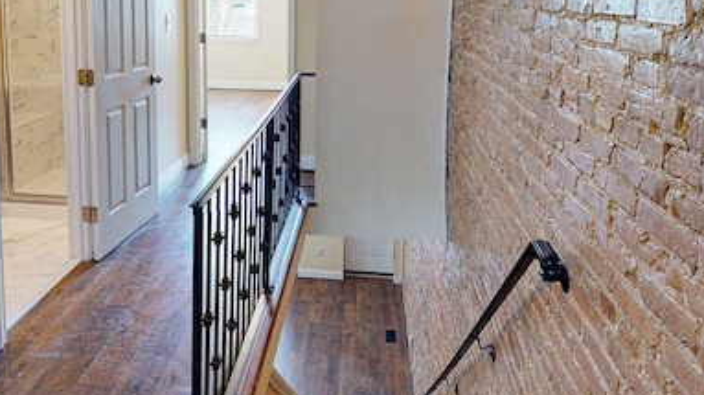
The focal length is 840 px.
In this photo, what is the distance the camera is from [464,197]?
13.6 feet

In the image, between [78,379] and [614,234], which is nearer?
[614,234]

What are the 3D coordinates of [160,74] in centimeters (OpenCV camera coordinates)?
(-136, -88, 588)

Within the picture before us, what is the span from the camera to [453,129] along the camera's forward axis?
4.60 metres

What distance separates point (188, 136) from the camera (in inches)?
267

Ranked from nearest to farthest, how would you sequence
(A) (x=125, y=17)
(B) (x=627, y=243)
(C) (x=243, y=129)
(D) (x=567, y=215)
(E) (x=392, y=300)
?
(B) (x=627, y=243)
(D) (x=567, y=215)
(A) (x=125, y=17)
(E) (x=392, y=300)
(C) (x=243, y=129)

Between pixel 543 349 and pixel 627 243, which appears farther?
pixel 543 349

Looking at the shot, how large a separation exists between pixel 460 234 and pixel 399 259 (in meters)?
3.57

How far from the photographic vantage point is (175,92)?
20.9 feet

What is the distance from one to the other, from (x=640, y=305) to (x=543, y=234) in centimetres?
78

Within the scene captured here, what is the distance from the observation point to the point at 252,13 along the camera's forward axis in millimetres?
12178

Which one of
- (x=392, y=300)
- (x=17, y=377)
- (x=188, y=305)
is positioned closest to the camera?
(x=17, y=377)

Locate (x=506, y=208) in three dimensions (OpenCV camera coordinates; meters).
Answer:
(0.52, 0.04, 2.95)

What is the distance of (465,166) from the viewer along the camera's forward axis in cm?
405

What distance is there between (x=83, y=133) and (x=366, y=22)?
1685 millimetres

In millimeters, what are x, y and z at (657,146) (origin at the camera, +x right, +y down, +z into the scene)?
(539, -92, 1557)

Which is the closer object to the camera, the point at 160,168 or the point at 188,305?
the point at 188,305

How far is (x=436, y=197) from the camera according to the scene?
4949mm

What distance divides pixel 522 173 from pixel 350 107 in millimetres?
2295

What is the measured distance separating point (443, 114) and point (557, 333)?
111 inches

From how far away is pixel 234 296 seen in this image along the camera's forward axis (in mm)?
3159

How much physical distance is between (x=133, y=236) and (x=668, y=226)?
3.97m

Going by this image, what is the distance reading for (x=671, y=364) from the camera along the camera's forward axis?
1.44m
